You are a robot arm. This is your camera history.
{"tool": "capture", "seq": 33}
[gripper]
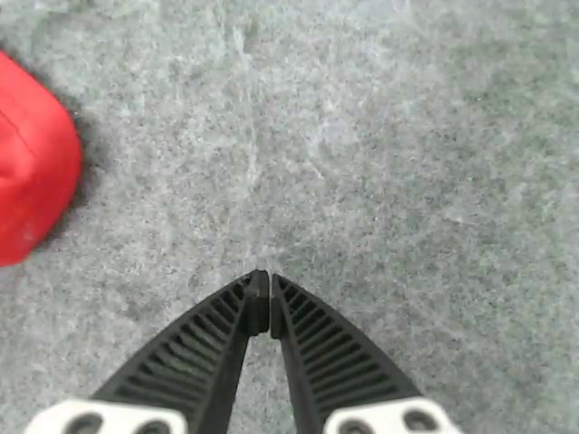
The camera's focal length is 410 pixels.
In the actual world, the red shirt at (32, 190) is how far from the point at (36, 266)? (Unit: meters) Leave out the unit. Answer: 0.027
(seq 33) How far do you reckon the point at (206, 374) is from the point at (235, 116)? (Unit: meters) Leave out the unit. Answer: 0.090
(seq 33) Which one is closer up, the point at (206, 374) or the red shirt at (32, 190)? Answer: point at (206, 374)
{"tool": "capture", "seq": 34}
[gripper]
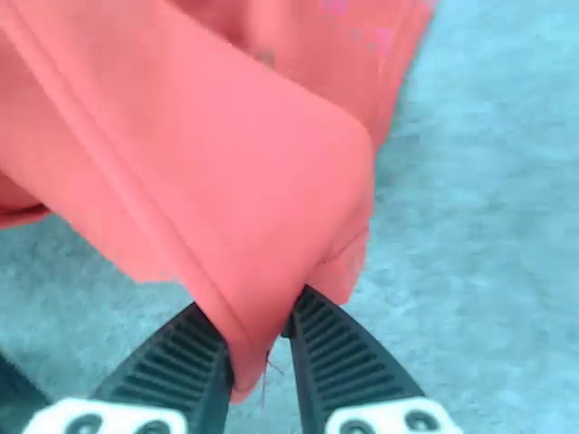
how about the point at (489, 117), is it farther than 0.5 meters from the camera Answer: No.
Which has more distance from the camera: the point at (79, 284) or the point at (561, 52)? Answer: point at (79, 284)
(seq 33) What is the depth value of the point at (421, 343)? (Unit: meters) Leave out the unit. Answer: 0.135
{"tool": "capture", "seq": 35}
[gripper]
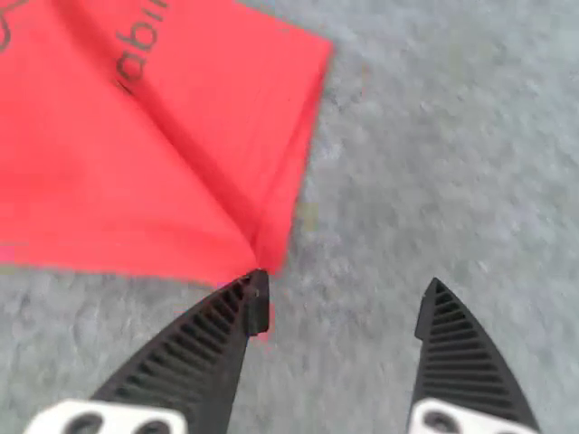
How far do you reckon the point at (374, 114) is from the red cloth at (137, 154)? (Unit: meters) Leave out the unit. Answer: 0.129
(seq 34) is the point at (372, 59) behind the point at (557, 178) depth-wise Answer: No.
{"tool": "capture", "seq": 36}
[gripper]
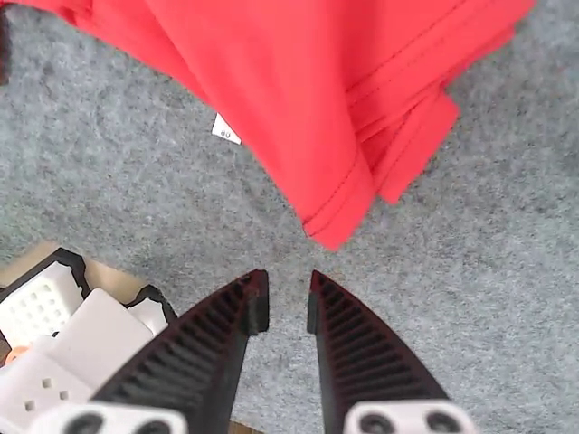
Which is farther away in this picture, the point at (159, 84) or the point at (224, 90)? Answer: point at (159, 84)
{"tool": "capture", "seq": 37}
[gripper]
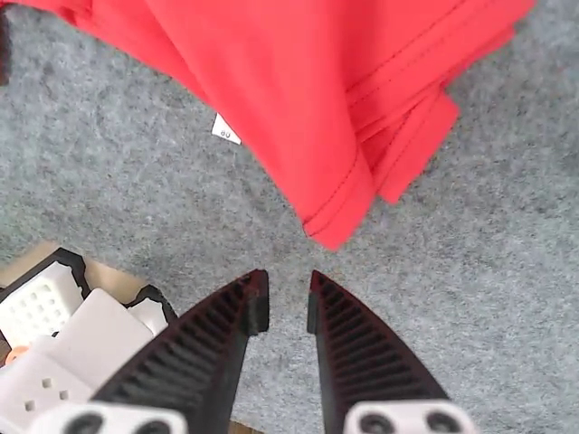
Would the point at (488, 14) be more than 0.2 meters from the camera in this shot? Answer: No.
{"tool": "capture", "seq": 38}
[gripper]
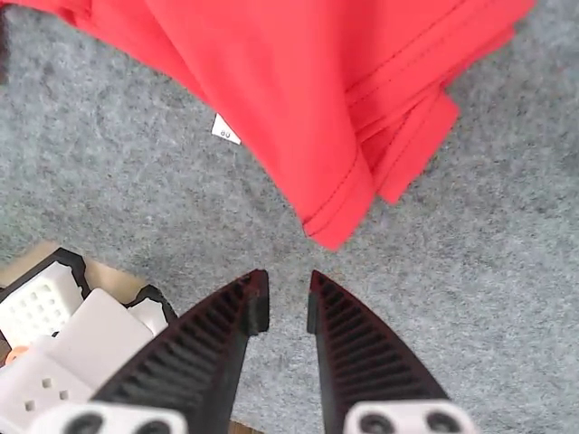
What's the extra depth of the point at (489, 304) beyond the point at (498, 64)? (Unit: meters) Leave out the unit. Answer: 0.058
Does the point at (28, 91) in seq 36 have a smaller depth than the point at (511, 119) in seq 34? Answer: Yes.
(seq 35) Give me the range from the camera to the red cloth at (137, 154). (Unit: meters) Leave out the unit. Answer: 0.201
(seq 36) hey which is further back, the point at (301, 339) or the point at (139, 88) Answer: point at (301, 339)
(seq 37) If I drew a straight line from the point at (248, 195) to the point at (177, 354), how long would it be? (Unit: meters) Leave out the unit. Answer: 0.121
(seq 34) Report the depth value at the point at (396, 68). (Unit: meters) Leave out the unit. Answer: 0.199
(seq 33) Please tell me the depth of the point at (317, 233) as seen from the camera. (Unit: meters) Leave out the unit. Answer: 0.140
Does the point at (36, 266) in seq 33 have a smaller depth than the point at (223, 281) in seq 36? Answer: Yes.
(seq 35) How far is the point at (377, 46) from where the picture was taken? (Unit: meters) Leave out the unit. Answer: 0.227
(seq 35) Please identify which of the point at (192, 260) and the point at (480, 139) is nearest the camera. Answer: point at (192, 260)
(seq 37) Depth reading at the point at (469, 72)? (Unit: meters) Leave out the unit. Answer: 0.169
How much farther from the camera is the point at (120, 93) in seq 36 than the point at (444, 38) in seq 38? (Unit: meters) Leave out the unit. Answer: 0.036
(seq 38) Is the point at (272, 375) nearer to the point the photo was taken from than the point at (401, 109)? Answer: No.
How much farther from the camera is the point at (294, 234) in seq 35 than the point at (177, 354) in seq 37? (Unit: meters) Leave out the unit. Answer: 0.134
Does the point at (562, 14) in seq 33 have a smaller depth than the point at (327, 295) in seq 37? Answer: No.
